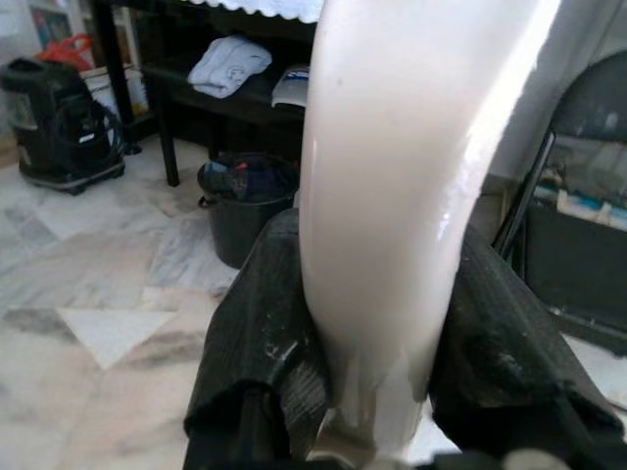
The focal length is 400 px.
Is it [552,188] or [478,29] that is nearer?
[478,29]

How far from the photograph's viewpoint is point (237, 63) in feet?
3.632

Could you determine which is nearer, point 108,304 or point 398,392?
point 398,392

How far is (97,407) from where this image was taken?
2.740ft

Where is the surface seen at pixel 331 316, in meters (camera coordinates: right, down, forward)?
(0.003, 0.013, 0.061)

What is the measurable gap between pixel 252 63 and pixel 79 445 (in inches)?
39.51

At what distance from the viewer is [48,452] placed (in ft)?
2.554

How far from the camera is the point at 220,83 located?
107.2 centimetres

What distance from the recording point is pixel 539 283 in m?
0.702

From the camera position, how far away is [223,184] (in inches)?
40.84

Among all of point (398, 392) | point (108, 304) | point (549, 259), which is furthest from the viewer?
point (108, 304)

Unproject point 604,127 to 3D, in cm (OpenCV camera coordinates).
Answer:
(56.7, -19.8, 78.3)

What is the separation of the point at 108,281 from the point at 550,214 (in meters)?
1.117

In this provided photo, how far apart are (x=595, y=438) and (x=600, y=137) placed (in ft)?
3.003

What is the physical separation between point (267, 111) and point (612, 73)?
75.0cm

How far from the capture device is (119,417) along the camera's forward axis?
2.710 feet

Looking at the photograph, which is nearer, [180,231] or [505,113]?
[505,113]

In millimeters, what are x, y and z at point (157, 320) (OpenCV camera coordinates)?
(-397, 231, 1001)

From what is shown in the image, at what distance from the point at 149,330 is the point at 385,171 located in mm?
1032

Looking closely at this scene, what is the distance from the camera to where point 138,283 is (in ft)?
3.587

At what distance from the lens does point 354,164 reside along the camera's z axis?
0.071 metres

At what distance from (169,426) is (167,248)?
0.550m

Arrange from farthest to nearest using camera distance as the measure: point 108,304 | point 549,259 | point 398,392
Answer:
point 108,304 > point 549,259 > point 398,392
